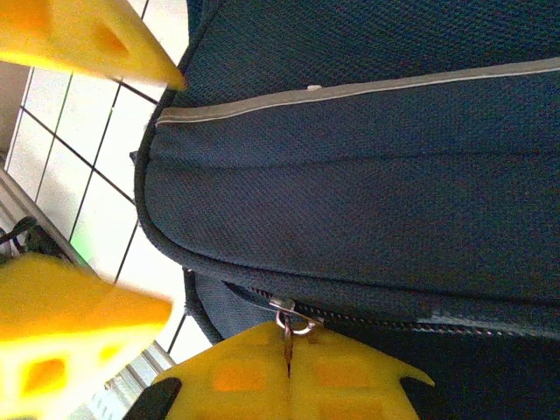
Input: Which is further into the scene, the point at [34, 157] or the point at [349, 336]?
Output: The point at [34, 157].
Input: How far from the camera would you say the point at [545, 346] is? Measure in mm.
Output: 66 millimetres.
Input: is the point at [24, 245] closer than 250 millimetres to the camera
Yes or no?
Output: No.
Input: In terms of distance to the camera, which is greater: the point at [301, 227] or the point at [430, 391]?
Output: The point at [301, 227].
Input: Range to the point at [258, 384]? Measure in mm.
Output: 62 millimetres.
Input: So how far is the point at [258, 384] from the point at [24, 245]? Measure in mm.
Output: 500 millimetres.
